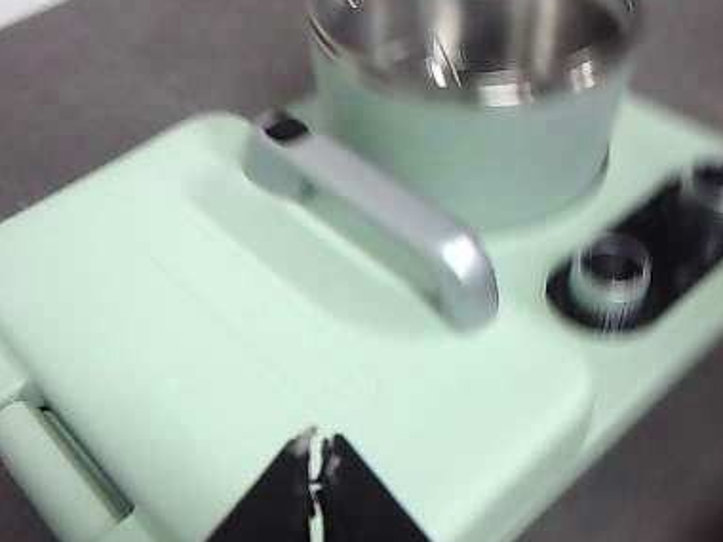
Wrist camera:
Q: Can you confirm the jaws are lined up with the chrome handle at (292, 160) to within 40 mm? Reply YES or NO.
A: YES
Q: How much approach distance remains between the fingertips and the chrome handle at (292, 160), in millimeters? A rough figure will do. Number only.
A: 259
